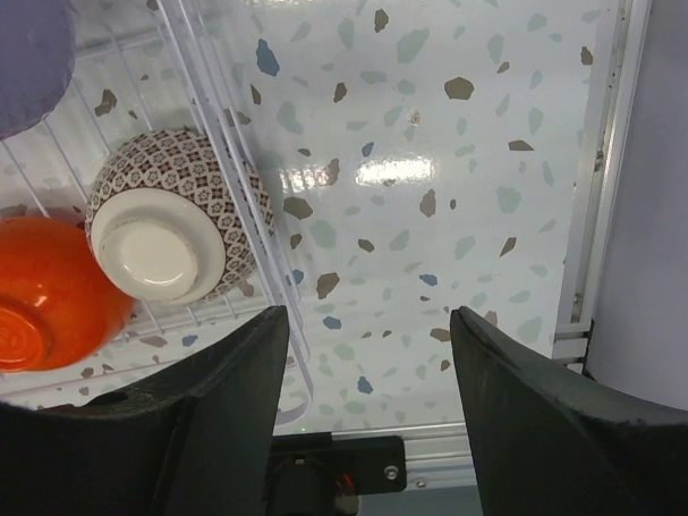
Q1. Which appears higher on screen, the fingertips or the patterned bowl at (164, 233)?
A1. The patterned bowl at (164, 233).

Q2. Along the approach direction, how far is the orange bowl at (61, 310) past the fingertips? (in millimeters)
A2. 66 millimeters.

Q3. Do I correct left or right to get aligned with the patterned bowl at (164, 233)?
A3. Left.

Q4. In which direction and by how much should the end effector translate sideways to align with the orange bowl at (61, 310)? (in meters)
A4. 0.189 meters left.

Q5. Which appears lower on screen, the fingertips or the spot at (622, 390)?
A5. The spot at (622, 390).

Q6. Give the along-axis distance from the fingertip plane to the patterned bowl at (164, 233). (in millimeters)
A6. 80 millimeters.

